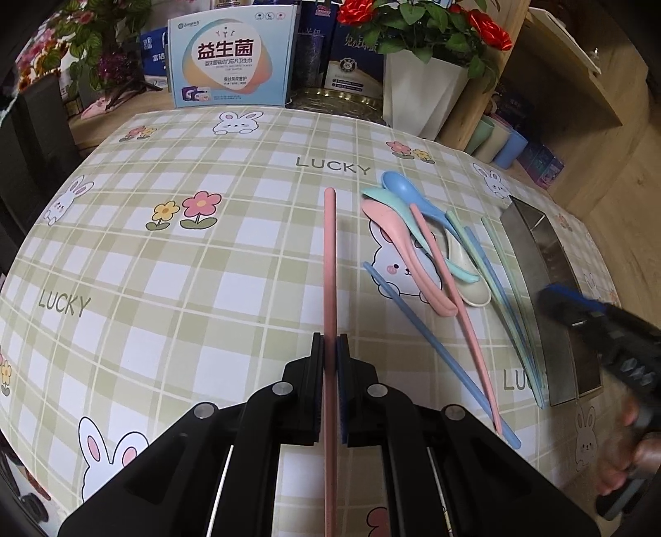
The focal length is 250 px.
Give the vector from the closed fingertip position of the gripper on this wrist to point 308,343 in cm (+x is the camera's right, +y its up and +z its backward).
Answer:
(-1.4, -1.3, -4.1)

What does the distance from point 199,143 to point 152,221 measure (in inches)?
5.91

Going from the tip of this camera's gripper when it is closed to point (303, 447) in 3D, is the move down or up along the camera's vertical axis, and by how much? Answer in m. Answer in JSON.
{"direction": "down", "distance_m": 0.073}

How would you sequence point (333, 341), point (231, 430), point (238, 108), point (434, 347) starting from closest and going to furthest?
point (231, 430) → point (333, 341) → point (434, 347) → point (238, 108)

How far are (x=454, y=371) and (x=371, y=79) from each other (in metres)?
0.68

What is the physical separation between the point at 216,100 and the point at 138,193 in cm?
34.6

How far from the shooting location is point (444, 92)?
0.32 meters

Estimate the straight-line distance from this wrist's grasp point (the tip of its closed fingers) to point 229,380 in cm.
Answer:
7.5

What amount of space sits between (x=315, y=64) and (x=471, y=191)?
0.48 meters

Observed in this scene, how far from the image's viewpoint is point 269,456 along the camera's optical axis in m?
0.05

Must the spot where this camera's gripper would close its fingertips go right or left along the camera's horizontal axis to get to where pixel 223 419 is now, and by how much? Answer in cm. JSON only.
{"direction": "left", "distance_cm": 3.2}

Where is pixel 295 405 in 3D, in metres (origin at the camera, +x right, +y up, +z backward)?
(-0.011, -0.041, -0.072)

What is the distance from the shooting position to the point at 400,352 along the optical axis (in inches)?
7.04

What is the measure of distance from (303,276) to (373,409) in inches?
5.49

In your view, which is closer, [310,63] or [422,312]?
[422,312]

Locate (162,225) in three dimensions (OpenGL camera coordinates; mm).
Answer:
(-159, 47, -203)

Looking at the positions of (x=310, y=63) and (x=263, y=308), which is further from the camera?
(x=310, y=63)

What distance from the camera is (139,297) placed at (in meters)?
0.16

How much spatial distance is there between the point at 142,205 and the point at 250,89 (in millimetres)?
367

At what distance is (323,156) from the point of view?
0.981ft

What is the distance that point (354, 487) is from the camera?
121 millimetres

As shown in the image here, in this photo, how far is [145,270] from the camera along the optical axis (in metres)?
0.18

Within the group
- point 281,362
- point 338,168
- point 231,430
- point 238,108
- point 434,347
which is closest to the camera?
point 231,430

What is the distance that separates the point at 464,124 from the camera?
14.62 inches

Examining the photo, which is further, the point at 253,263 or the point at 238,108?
the point at 238,108

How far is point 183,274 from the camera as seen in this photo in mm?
181

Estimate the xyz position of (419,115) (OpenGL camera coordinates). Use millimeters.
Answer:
(168, 297, -384)
